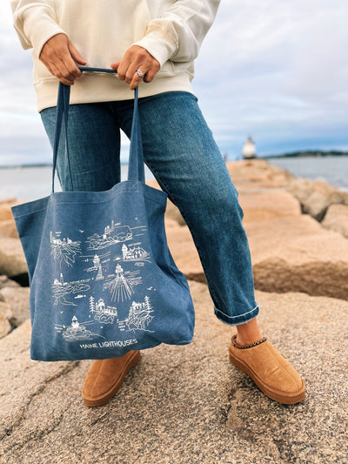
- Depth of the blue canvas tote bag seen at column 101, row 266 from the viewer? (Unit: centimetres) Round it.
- 108 cm
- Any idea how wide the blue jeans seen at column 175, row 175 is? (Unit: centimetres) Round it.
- 38 cm
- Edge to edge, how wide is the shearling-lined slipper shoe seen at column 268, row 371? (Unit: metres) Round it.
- 0.10 m
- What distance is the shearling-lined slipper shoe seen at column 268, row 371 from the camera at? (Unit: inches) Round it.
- 48 in
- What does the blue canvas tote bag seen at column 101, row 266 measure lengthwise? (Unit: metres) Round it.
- 0.63 m
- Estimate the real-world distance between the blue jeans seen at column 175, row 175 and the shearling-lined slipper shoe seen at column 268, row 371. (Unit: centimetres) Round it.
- 53 cm
